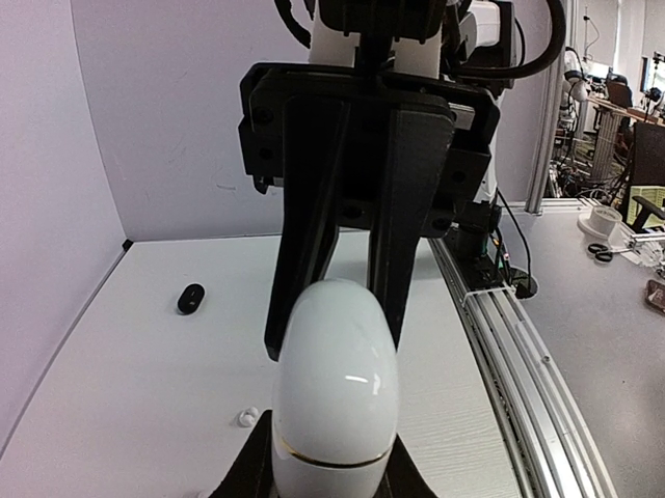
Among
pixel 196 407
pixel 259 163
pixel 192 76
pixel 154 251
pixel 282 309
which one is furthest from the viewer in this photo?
pixel 154 251

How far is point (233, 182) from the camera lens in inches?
30.16

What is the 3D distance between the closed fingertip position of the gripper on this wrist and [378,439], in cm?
3.5

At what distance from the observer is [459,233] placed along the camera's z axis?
2.091ft

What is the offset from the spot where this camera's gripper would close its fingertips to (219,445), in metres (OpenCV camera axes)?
(-0.127, 0.198, 0.283)

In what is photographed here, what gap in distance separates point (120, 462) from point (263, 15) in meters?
0.772

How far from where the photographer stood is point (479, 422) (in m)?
0.377

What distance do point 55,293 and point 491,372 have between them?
30.21 inches

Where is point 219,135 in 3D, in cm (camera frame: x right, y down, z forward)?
(-21.9, -22.9, 70.9)

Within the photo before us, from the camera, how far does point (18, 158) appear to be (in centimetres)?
44.5

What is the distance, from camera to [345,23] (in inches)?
3.80

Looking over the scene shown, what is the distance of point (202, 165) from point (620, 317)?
903 millimetres

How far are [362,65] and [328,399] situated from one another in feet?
0.382

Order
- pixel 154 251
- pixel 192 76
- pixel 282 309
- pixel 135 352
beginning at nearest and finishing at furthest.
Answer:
pixel 282 309, pixel 135 352, pixel 192 76, pixel 154 251

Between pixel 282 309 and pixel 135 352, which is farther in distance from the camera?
pixel 135 352

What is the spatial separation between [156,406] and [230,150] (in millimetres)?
526

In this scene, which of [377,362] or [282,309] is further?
[282,309]

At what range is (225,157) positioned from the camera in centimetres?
73.5

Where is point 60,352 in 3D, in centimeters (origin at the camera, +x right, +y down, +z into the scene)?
(-47.3, 19.8, 49.7)

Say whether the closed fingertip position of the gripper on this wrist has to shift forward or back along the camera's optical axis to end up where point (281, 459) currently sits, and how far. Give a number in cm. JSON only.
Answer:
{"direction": "back", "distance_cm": 2.8}

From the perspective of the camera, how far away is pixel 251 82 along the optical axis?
12.6 cm

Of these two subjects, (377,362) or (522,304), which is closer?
(377,362)

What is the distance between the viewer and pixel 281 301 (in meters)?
0.093

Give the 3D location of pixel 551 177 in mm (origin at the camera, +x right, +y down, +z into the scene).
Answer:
(1742, -496, 2286)

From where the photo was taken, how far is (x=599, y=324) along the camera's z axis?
469 millimetres

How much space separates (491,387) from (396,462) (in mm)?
436

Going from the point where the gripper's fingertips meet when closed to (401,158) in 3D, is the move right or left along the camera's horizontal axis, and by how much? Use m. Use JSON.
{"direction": "right", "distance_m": 0.023}
